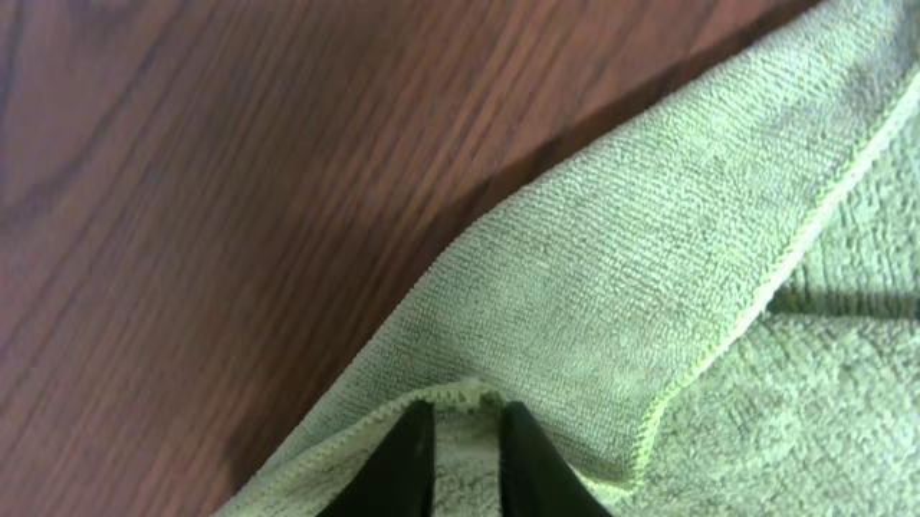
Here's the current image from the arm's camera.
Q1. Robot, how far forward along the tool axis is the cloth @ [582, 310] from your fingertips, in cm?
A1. 2.5

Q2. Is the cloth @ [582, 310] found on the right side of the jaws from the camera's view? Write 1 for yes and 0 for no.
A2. 1

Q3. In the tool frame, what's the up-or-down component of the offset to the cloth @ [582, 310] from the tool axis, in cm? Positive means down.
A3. -1.1

